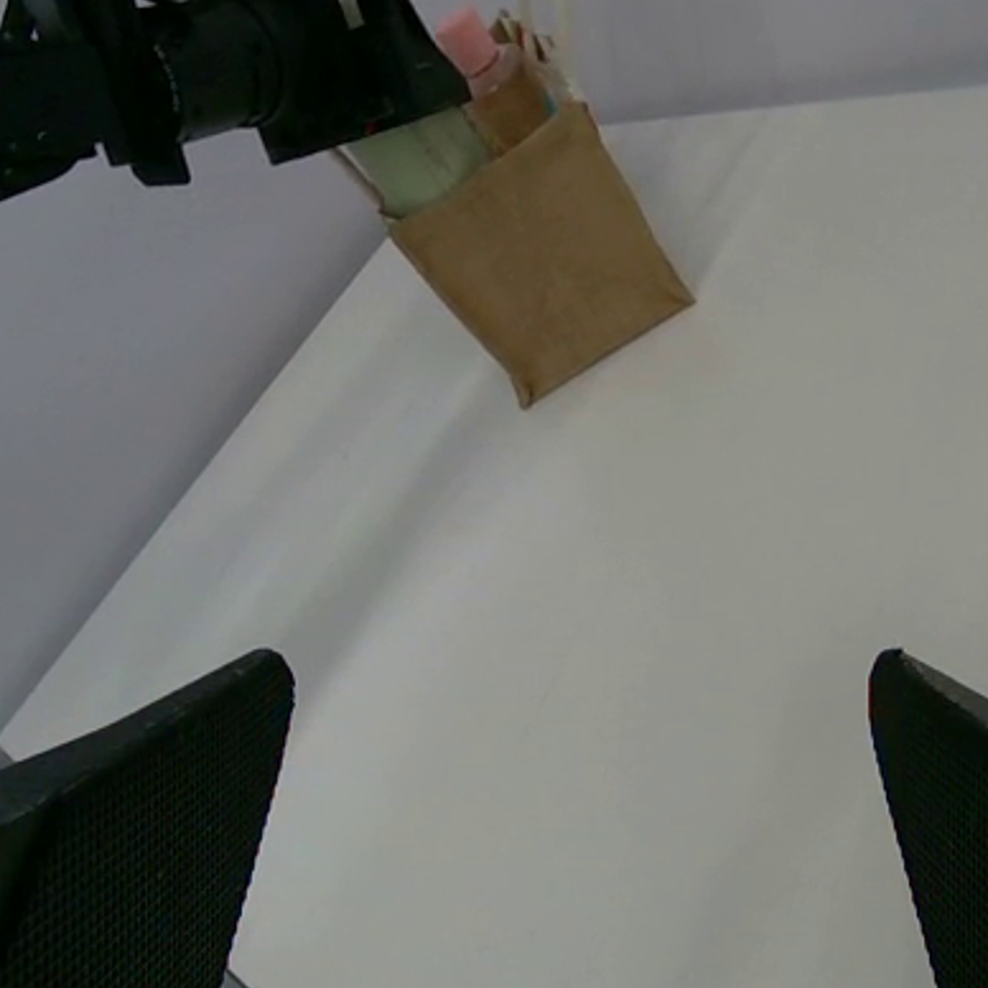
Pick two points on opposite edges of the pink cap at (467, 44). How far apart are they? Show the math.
Actual size ≈ 3.8 cm
Edges: (450, 15), (483, 69)
Size in pixels = √((483 - 450)² + (69 - 15)²) = 63 px
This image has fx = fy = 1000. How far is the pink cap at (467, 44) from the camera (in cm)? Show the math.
Distance from the camera = focal length · actual size / size in pixels = 1000 · 3.8 / 63 = 60.3 cm
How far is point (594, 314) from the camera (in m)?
0.662
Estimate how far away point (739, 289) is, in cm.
64.8
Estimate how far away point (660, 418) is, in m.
0.616
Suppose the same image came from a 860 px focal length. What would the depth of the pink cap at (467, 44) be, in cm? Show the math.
Distance from the camera = focal length · actual size / size in pixels = 860 · 3.8 / 63 = 51.9 cm
